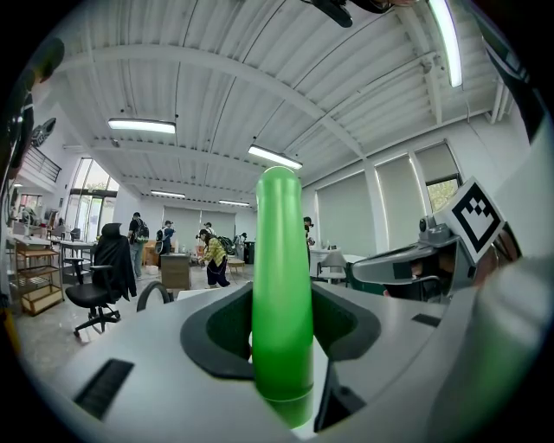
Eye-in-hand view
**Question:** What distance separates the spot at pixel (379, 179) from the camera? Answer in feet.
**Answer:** 7.5 feet

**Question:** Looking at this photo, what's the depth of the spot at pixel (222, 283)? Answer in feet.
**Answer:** 7.5 feet

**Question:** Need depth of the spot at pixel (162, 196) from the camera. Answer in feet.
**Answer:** 12.3 feet

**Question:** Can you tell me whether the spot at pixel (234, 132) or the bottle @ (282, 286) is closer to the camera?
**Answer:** The bottle @ (282, 286)

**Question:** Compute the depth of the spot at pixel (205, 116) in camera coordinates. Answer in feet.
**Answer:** 5.1 feet

